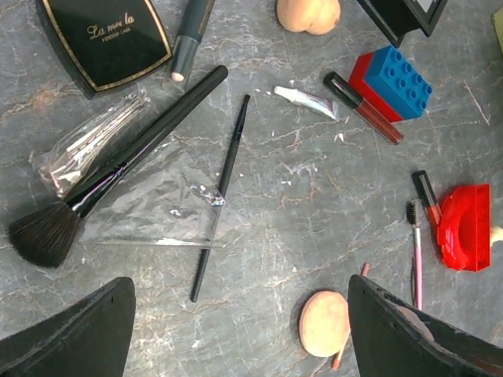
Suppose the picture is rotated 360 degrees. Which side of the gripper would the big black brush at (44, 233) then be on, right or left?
Left
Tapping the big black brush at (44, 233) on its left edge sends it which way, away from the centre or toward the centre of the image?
Toward the centre
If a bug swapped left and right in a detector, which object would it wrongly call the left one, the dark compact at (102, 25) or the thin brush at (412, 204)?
The thin brush
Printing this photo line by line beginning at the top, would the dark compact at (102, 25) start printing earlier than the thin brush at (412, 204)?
Yes
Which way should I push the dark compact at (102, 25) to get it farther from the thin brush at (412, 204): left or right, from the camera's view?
Left
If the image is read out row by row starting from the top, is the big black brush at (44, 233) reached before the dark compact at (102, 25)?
No
